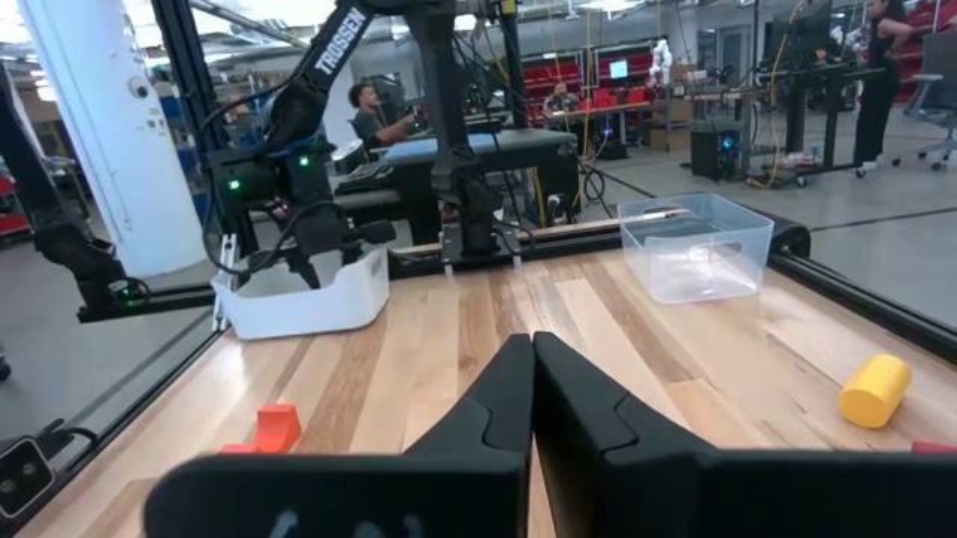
Estimate the left/right move needed to align the gripper with the yellow cylinder block at (875, 389). [cm] Answer in JSON. Use signs: + is right.
=> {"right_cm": 25.8}
Say the depth of the yellow cylinder block at (875, 389). [cm] Answer in JSON.
=> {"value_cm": 33.0}
